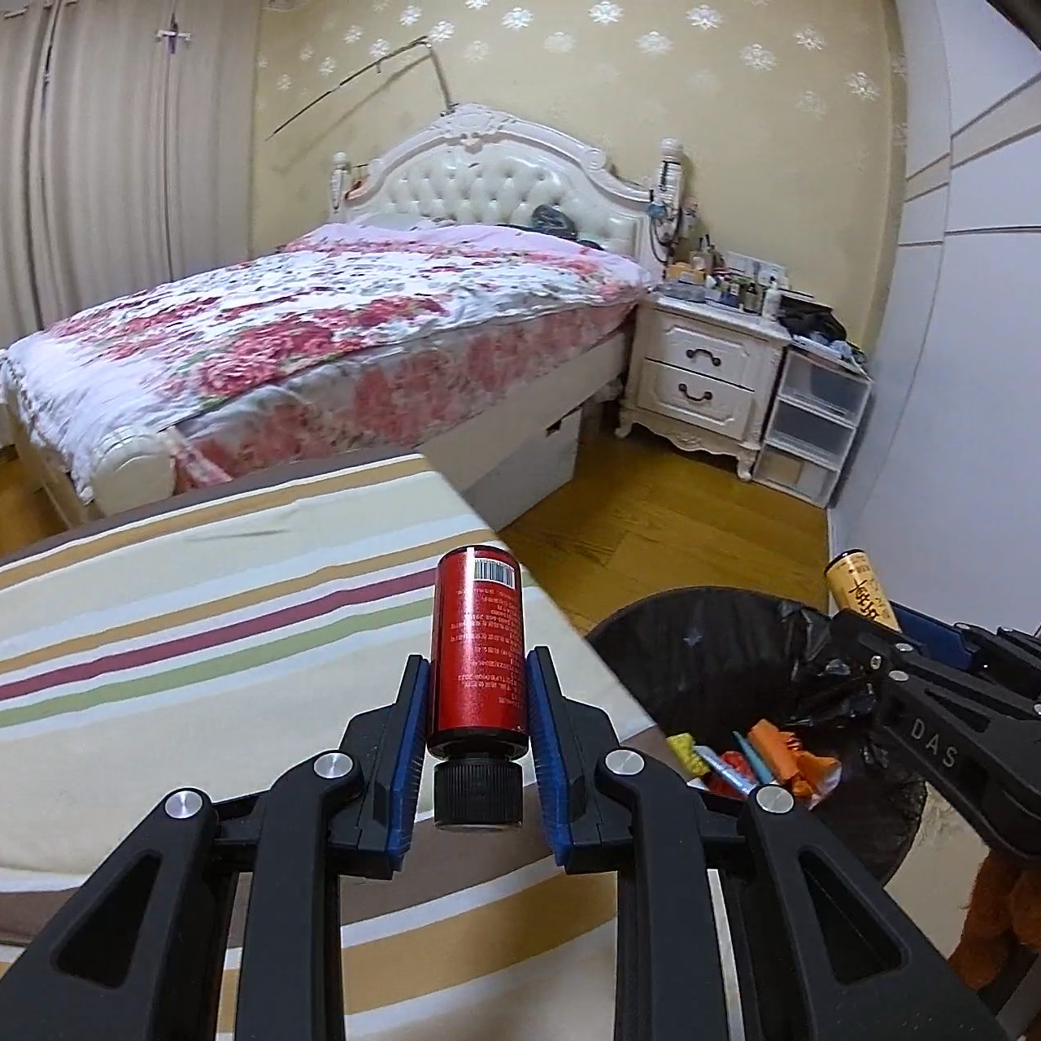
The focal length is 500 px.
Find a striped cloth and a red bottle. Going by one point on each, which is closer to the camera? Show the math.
Striped cloth: at (259, 607), depth ≈ 23.7 cm
Red bottle: at (476, 651), depth ≈ 11.1 cm
Comparison: 11.1 < 23.7
Closer: red bottle
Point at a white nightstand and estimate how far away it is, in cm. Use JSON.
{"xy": [703, 372], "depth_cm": 150.5}
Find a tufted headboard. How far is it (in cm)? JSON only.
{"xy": [481, 167], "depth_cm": 180.4}
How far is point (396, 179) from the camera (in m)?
2.043
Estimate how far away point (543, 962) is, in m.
0.117
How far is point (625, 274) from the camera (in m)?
1.343
